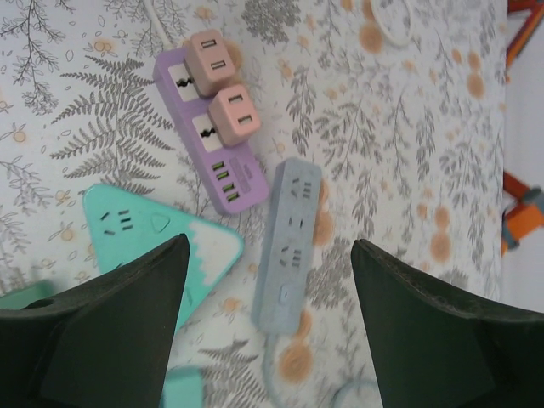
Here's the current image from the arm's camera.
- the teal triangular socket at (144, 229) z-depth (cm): 27
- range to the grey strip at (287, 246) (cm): 33
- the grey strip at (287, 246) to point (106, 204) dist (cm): 17
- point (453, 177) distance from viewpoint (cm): 48
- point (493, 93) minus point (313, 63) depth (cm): 13
